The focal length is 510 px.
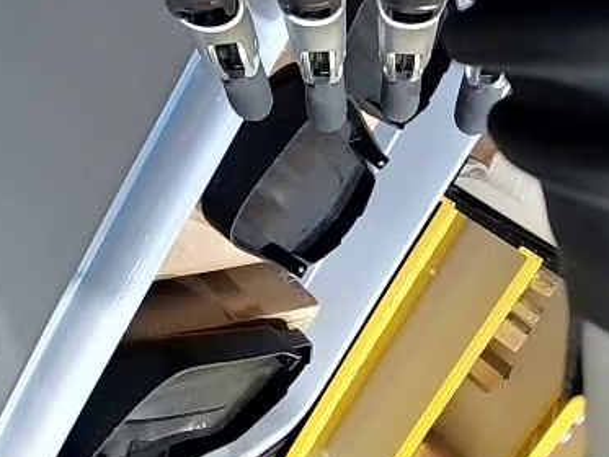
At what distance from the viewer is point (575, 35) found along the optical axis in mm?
49

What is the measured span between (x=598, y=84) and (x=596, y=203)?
0.045ft

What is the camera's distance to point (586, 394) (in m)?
0.07

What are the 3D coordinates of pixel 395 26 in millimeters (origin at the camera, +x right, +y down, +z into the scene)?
(25, -54, 135)

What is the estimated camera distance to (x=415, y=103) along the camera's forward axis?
175 mm

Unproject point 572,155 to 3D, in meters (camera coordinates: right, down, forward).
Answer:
(0.031, -0.008, 0.056)

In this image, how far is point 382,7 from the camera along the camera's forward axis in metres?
0.13

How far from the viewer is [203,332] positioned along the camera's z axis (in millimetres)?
377

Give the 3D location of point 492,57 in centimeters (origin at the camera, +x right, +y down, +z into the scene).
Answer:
(2.3, -2.1, 6.1)

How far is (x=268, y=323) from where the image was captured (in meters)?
0.44

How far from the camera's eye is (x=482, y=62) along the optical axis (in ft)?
0.21

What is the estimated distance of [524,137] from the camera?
0.06 metres

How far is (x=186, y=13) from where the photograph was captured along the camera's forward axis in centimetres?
12.1
